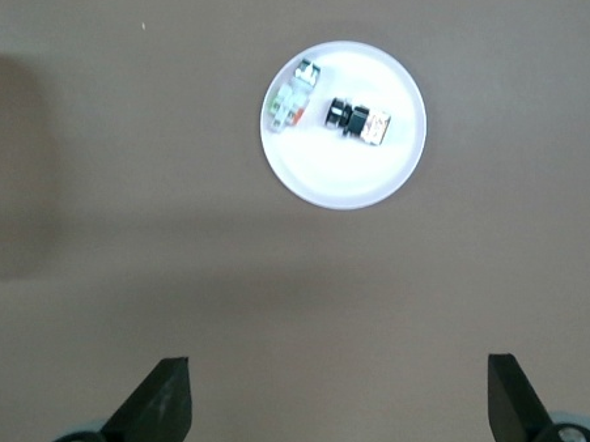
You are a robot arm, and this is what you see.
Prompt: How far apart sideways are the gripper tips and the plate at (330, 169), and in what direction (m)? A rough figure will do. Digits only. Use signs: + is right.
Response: -0.03

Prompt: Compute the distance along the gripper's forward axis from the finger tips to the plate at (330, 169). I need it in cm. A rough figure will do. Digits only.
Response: 43

